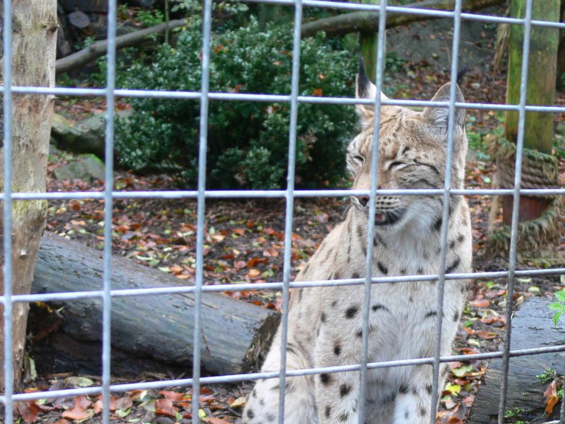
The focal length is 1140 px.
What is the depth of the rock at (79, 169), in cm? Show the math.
Opposite edges: (53, 171), (105, 171)
Real span ≈ 28.5 cm
Apparent span = 105 − 53 = 52 px
Depth = focal length × real span / apparent span = 1140 × 28.5 / 52 = 624.8 cm
